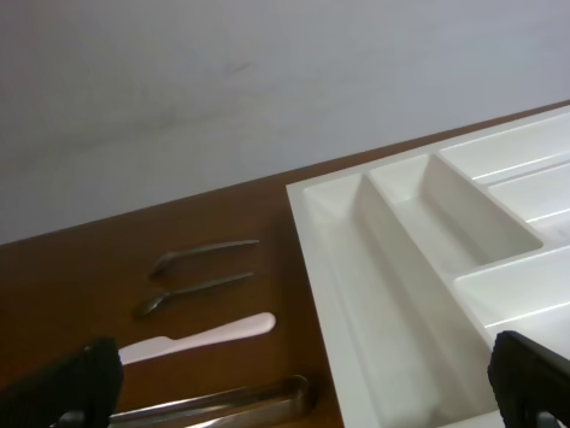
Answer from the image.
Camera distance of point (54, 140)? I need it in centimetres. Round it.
58
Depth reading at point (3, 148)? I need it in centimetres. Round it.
59
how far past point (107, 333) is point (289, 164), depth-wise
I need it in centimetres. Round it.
22
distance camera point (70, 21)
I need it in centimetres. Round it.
51
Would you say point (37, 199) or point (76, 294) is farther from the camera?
point (37, 199)
